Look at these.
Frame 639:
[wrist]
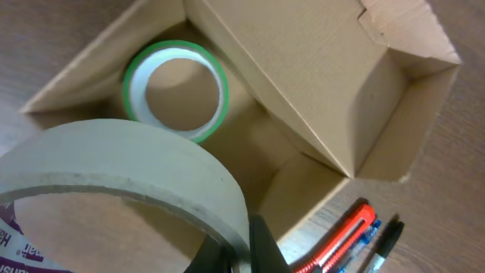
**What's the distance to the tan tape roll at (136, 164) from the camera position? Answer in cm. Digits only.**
6.4

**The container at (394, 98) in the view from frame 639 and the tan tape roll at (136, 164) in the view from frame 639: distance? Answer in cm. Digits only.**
23.3

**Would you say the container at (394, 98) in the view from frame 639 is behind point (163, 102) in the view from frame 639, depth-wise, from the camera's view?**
no

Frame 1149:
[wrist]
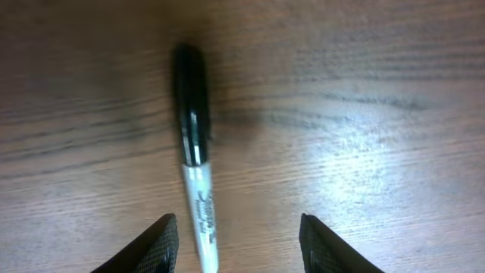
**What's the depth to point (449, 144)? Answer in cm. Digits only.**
12.1

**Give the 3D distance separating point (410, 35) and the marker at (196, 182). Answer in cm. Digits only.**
11.5

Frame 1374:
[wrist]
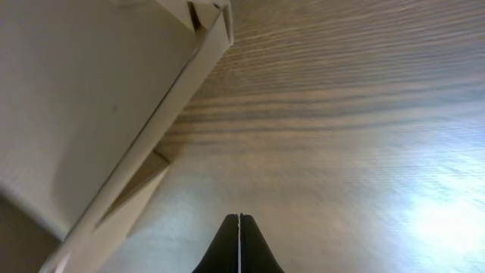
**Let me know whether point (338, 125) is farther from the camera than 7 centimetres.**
yes

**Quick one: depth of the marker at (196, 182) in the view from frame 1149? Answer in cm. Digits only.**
12.5

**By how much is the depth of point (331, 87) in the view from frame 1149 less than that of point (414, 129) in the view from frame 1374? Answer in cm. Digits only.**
4.6

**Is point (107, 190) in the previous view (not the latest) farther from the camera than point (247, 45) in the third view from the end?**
no

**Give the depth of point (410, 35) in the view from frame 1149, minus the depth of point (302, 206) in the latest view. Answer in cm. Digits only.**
-9.9

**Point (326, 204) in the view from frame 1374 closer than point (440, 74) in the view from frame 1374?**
no

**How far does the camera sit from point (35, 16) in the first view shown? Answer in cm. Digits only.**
23.6

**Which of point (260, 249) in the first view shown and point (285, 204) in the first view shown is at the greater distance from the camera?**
point (285, 204) in the first view shown

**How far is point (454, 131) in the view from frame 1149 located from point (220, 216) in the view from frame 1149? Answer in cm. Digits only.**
12.7

